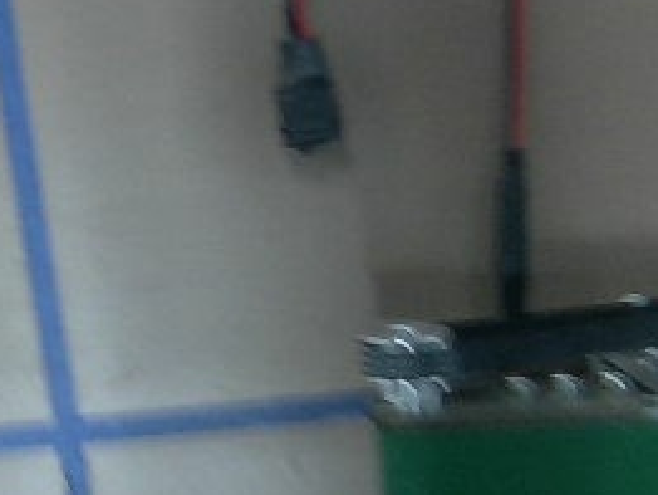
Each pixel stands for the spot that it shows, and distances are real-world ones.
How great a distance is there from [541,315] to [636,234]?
0.210ft

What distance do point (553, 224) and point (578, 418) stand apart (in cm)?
8.8

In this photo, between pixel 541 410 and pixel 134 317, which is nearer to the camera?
pixel 541 410

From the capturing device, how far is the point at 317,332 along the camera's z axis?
0.428 meters

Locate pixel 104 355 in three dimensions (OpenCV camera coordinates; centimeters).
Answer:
(-8.3, 4.0, 42.3)

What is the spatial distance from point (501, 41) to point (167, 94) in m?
0.118

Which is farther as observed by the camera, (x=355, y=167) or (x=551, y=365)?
(x=355, y=167)

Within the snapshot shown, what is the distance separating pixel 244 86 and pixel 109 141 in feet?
0.172

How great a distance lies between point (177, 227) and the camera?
41.9 cm

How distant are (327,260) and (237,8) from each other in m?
0.095

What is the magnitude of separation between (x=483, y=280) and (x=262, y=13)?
12.4 cm

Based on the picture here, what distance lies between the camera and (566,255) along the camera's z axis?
433 mm

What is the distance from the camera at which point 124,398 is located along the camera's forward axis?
426mm

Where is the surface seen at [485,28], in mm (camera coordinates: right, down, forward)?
(54, -76, 421)

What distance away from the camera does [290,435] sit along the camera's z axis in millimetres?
432

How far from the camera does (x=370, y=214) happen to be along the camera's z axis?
1.394ft

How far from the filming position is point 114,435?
42.7cm

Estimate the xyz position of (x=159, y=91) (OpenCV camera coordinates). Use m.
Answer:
(-0.060, -0.056, 0.413)

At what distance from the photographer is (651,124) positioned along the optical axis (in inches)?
16.95

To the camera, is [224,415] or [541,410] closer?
[541,410]

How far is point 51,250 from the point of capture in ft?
1.367
